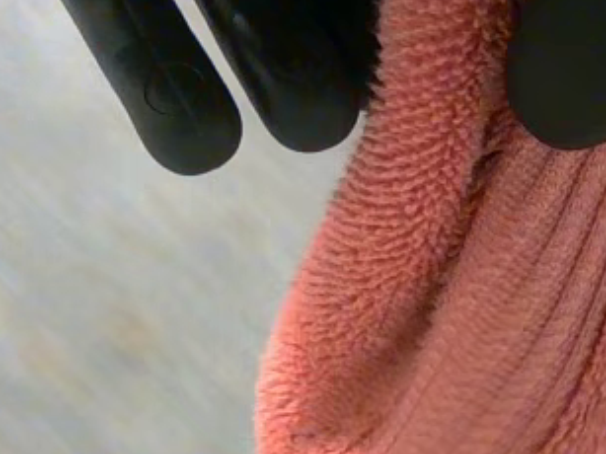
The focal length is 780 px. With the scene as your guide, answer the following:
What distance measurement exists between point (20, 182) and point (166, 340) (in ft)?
0.535

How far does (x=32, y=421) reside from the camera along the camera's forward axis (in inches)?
23.14

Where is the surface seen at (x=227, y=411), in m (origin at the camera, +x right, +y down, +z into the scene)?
(-0.052, 0.133, 0.587)

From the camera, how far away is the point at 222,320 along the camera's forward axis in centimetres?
59.5

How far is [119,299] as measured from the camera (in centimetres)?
59.8

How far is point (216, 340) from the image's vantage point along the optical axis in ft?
1.948

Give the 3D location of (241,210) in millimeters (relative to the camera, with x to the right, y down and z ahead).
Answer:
(-45, -14, 606)

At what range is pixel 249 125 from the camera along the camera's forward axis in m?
0.614

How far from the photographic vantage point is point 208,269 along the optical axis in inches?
23.65

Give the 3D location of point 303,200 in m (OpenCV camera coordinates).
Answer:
(0.001, -0.021, 0.607)

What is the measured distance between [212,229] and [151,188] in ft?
0.186

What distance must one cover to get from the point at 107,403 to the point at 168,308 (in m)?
0.078

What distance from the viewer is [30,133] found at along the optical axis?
0.616 meters

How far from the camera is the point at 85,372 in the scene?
1.941 ft

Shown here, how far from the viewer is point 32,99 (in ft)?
2.033
